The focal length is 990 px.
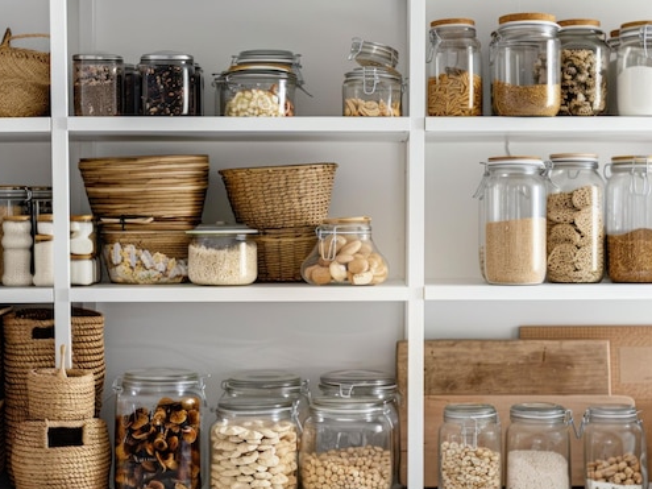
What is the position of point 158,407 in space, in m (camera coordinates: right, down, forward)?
(-0.35, 0.35, 2.09)

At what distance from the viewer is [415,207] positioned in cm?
209

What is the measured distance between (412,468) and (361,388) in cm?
22

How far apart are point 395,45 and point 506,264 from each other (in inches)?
25.4

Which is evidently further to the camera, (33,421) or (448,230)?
(448,230)

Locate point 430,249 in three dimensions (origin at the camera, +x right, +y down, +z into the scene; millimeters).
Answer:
(255, 13, 2422)

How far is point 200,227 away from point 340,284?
32 cm

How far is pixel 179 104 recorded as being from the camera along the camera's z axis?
2.10 meters

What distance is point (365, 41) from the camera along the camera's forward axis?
7.34 ft

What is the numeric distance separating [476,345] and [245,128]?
77cm

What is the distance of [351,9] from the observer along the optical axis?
2398 mm

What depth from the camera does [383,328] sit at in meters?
2.42

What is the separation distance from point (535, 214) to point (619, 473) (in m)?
0.59

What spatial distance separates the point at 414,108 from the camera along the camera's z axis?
2080 mm

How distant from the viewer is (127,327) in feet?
7.96

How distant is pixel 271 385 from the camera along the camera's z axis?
2.25 m

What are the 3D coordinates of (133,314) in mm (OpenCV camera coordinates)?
(-471, 171, 2423)

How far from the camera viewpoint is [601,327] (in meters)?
2.40

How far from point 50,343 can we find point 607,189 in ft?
4.13
